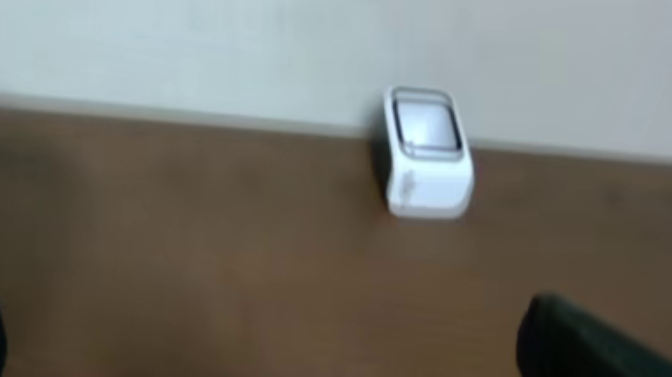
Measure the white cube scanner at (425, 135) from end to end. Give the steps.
True size ≈ 13.7 cm
Endpoints: (425, 90), (425, 216)
Size in the image = 216 − 90 = 126 px
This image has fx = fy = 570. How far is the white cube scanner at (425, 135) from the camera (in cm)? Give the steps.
Depth = focal length × true size / size in the image = 570 × 13.7 / 126 = 62.0 cm
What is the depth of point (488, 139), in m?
0.716
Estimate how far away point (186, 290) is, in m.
0.487
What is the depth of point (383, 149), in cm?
62.5
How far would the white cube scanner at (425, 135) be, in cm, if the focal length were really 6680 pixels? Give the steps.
Depth = focal length × true size / size in the image = 6680 × 13.7 / 126 = 726.3 cm
